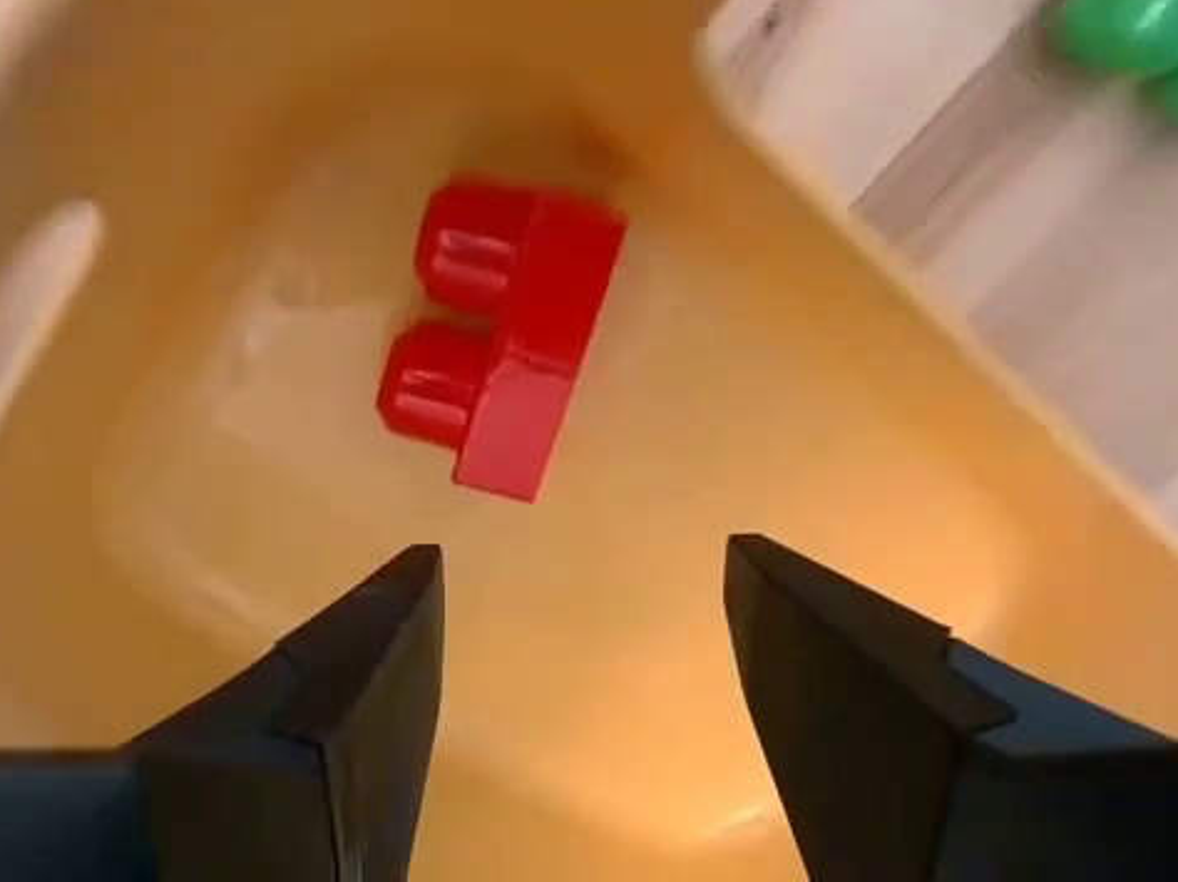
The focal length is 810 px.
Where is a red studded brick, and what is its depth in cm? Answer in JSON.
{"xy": [503, 331], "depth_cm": 15.8}
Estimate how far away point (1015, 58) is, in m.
0.180
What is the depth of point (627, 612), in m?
0.236
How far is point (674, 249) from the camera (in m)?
0.190
